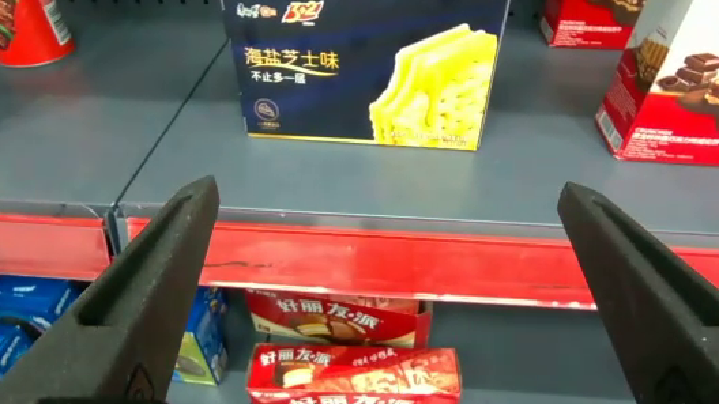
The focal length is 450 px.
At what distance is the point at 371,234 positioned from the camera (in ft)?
0.853

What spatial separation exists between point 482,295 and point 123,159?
0.819 ft

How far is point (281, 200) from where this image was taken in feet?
0.888

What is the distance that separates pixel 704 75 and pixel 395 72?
17.8 cm

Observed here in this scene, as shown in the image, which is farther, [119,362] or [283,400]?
[283,400]

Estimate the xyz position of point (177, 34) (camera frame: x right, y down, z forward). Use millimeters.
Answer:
(-183, -169, 450)

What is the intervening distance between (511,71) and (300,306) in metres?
0.396

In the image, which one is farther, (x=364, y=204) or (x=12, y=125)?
(x=12, y=125)

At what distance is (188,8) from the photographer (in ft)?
1.540

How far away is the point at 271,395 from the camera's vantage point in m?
0.502

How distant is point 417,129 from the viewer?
0.302m

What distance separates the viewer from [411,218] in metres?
0.264

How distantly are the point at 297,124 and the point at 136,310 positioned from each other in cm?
23.9

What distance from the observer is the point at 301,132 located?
1.020 ft

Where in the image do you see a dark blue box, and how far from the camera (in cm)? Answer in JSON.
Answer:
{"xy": [362, 56], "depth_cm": 27.0}

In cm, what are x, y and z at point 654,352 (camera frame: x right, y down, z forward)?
(5.6, 2.9, 8.4)

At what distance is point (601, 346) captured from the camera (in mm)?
642

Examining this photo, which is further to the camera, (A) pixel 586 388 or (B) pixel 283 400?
(A) pixel 586 388
